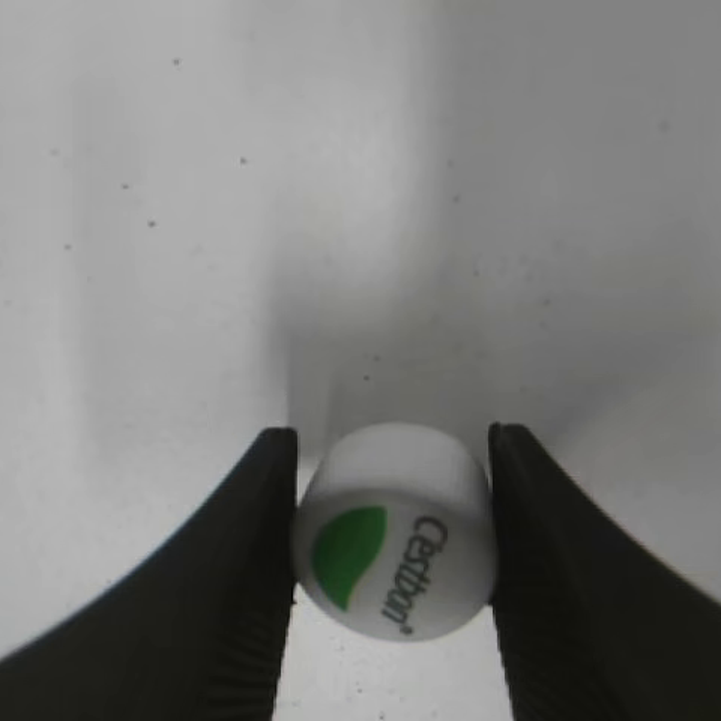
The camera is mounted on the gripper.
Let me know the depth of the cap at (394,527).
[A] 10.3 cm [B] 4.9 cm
A
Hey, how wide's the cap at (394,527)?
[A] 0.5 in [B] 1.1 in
B
